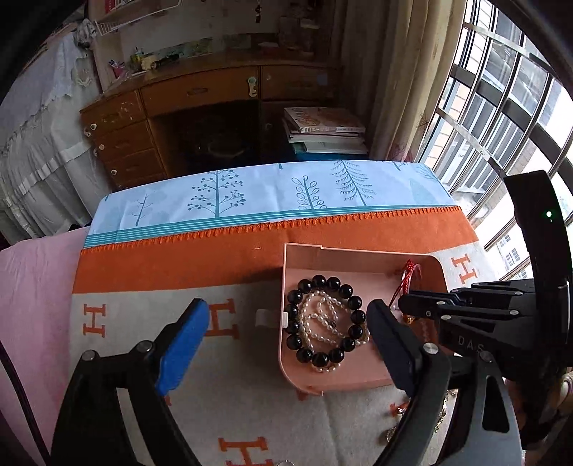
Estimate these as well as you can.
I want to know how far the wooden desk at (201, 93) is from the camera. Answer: About 66.8 centimeters.
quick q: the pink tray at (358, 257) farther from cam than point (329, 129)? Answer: No.
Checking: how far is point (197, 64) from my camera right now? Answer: Point (197, 64) sits about 65.0 centimeters away.
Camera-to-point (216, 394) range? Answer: Around 16.4 centimeters.
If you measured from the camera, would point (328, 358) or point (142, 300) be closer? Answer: Point (328, 358) is nearer.
